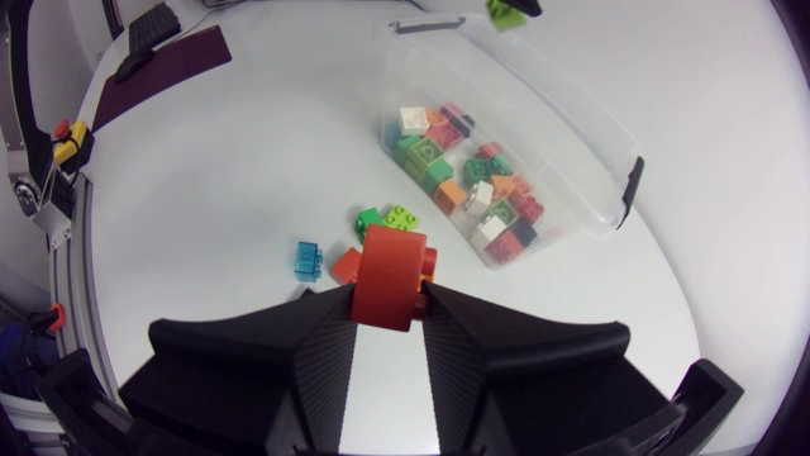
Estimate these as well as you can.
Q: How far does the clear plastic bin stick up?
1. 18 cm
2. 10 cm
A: 1
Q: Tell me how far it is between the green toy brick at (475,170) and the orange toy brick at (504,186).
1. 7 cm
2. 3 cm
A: 2
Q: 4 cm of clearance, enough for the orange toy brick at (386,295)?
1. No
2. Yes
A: 2
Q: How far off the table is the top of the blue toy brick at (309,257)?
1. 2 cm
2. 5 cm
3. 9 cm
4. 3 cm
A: 4
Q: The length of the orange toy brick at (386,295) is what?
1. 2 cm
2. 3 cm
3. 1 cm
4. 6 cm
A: 2
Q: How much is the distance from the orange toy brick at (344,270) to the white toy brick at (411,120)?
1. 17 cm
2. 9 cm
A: 1
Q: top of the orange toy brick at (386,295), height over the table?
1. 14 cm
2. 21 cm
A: 2
